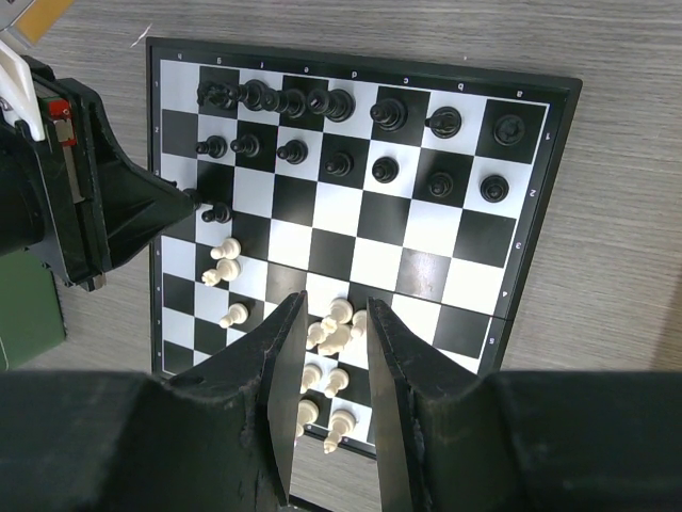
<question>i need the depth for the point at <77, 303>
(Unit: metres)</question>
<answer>0.408</answer>
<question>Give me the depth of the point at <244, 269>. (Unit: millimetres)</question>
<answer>313</answer>
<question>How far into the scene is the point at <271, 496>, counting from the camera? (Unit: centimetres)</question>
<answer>8.3</answer>
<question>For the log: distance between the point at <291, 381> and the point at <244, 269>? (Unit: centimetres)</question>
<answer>21.2</answer>
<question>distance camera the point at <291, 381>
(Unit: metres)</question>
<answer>0.111</answer>
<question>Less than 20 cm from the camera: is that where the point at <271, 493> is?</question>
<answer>Yes</answer>
